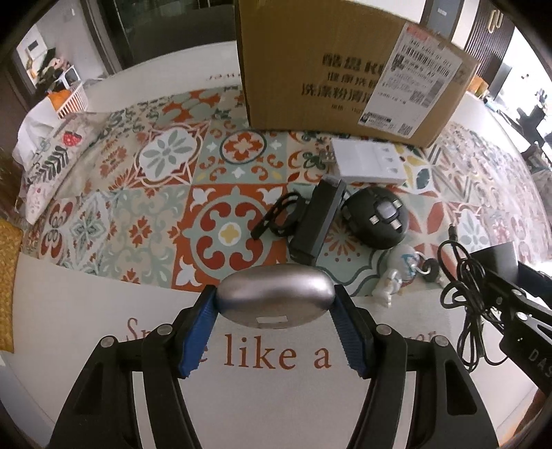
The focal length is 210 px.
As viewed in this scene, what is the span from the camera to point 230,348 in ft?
0.462

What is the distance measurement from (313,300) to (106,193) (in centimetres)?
25.6

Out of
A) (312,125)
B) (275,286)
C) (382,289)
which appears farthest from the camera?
(312,125)

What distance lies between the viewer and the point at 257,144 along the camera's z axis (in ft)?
0.690

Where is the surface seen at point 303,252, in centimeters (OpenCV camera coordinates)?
(2.0, 1.1, 14.0)

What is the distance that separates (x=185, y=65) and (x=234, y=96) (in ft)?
0.743

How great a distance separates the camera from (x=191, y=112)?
9.47 inches

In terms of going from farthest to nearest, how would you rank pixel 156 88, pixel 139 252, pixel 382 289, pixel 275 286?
pixel 156 88 > pixel 139 252 > pixel 382 289 > pixel 275 286

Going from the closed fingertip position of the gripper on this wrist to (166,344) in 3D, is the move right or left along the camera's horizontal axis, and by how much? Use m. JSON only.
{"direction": "left", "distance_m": 0.040}

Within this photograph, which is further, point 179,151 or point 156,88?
point 156,88

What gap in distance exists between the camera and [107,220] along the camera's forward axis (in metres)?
0.182

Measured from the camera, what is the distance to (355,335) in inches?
2.92

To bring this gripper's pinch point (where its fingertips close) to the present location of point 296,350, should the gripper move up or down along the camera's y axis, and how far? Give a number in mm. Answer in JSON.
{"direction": "down", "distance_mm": 50}

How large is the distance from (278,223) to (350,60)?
0.516 feet

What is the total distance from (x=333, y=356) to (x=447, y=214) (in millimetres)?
194

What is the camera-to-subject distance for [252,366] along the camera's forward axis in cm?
13.6

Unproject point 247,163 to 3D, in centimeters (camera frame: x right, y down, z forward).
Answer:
(-2.6, -7.0, 20.0)

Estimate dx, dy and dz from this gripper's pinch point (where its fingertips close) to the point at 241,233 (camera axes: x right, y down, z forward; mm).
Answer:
(-26, -36, 43)

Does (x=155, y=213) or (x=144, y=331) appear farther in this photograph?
(x=155, y=213)

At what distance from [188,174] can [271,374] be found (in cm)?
19.7

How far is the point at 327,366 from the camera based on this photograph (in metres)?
0.134

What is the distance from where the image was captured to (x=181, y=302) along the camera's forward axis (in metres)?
0.153

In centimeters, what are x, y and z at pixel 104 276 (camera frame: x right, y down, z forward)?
(-16.9, 4.1, 16.0)

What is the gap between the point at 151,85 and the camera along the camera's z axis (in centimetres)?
29.4

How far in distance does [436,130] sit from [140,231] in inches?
13.74

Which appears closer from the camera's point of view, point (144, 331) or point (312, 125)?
point (144, 331)

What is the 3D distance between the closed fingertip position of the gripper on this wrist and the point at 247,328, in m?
0.043
